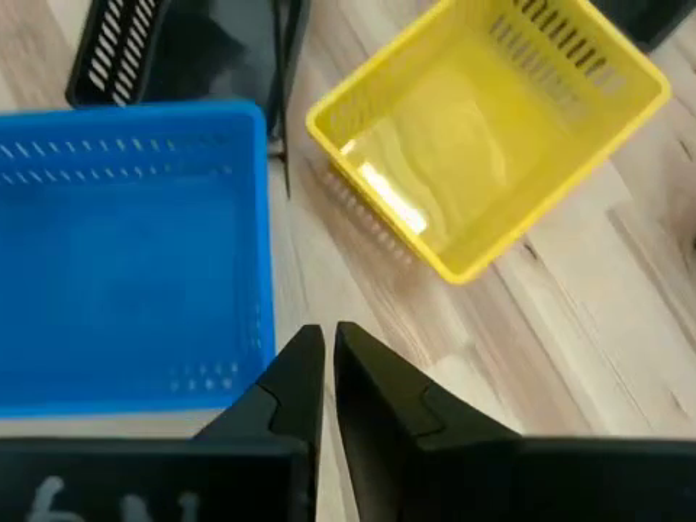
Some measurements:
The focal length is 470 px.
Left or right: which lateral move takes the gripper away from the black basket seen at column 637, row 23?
left

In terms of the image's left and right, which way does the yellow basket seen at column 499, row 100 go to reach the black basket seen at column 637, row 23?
right

